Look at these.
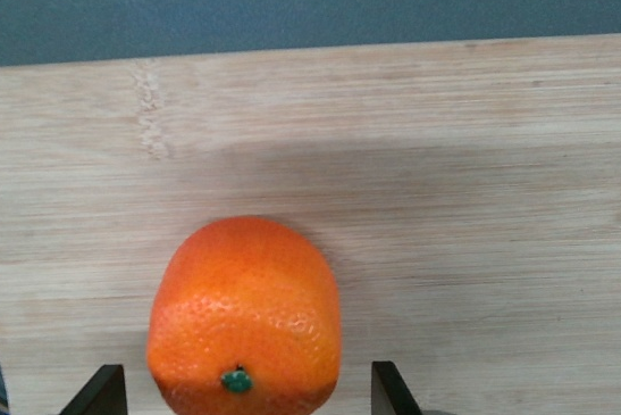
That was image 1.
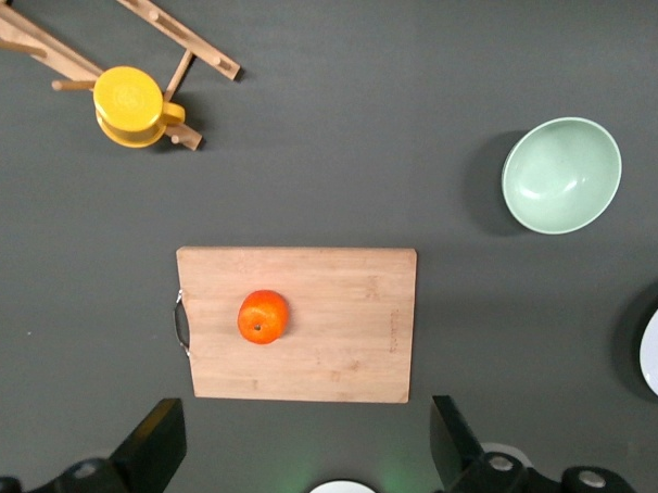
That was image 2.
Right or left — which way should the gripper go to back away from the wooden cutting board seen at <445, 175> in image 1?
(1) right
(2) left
(2)

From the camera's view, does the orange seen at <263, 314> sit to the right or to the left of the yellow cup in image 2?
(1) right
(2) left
(1)

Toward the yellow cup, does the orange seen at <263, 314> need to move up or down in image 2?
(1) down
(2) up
(2)

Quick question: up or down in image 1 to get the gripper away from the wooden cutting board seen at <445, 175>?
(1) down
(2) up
(1)

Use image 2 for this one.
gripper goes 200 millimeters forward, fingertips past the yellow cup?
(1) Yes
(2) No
(2)

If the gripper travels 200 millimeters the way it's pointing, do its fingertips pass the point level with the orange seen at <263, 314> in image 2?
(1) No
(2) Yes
(1)

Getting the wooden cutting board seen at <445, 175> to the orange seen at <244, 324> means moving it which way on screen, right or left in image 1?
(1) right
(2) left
(2)

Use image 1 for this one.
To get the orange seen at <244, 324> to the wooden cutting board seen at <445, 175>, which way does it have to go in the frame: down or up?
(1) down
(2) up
(2)

